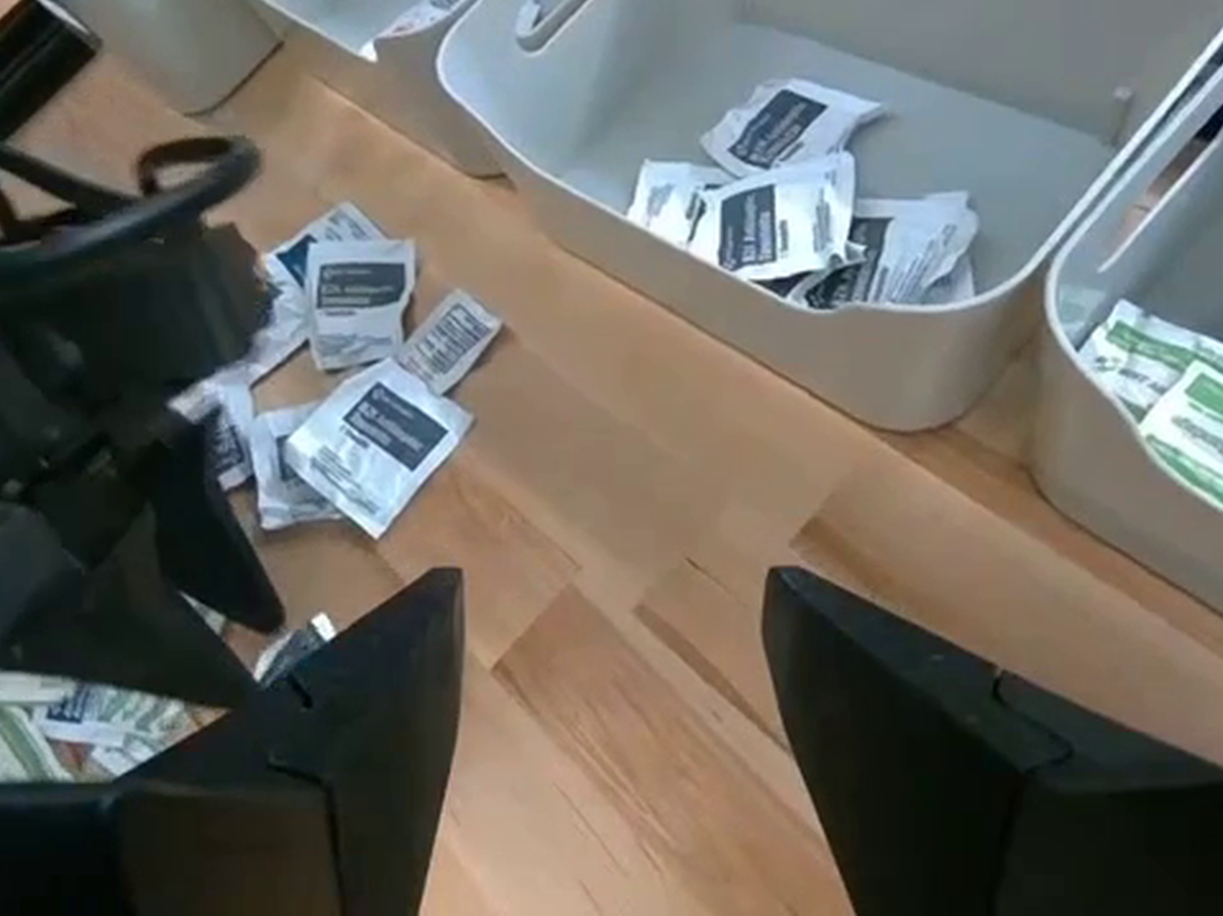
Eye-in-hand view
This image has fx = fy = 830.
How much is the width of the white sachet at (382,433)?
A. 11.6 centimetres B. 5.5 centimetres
B
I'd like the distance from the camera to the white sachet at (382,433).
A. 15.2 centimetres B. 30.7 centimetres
B
